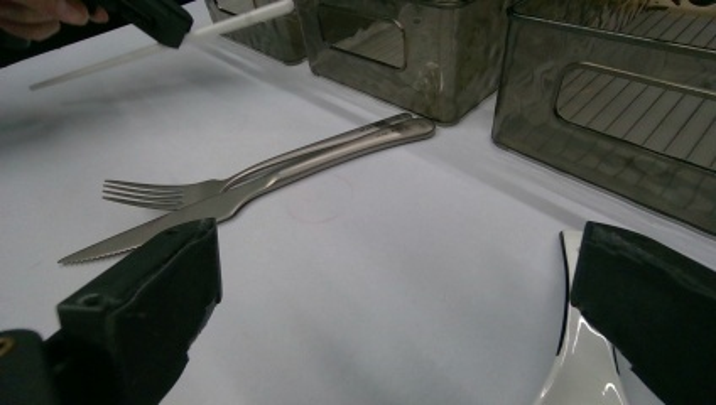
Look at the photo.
How far does the camera sit from point (53, 216) in cm? No need to be exact. Answer in JSON.
=> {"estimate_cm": 24}
How far does the camera sit from point (360, 140) in cm? No need to be exact. Answer in JSON.
=> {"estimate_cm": 24}
Which is the more distant of point (703, 199) and point (71, 113)? Answer in JSON.
=> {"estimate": "point (71, 113)"}
So is point (667, 43) further from the camera than 20 centimetres, would you say? Answer in JSON.
=> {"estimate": false}
Depth estimate for point (265, 194), please. Measure in cm. No need to be exact. Answer in JSON.
=> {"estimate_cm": 22}
Give me the depth of point (193, 181). Measure in cm. No need to be exact. Answer in JSON.
=> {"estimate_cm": 24}
Let me check the distance from point (703, 199) to point (53, 216). Measure in cm. No need to be exact. Answer in JSON.
=> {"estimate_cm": 36}
